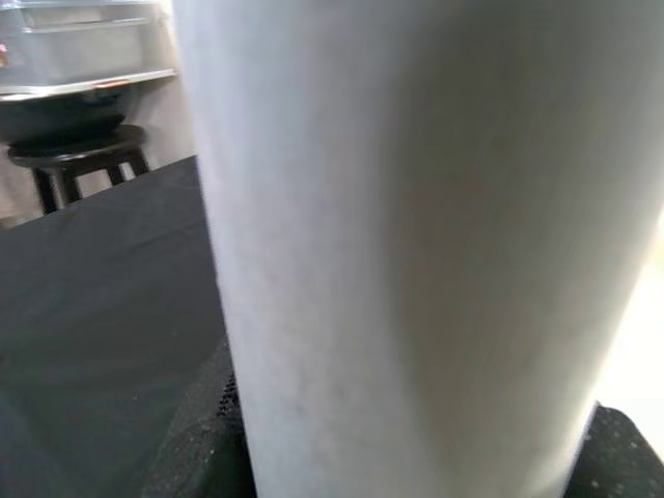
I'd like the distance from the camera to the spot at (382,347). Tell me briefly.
The z-distance from the camera to the spot at (382,347) is 5.0 centimetres.
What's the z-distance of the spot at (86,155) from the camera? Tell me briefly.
The spot at (86,155) sits 82.0 centimetres from the camera.
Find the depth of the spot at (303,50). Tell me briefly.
Along the camera's viewing axis, the spot at (303,50) is 4.0 centimetres out.
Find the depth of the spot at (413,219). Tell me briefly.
Along the camera's viewing axis, the spot at (413,219) is 4.4 centimetres out.
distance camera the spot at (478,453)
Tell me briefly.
Measured from the camera, the spot at (478,453) is 5.8 centimetres away.
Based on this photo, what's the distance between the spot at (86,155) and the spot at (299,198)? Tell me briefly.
Measured point to point, the spot at (86,155) and the spot at (299,198) are 92.5 centimetres apart.
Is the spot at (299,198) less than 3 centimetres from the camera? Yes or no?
no
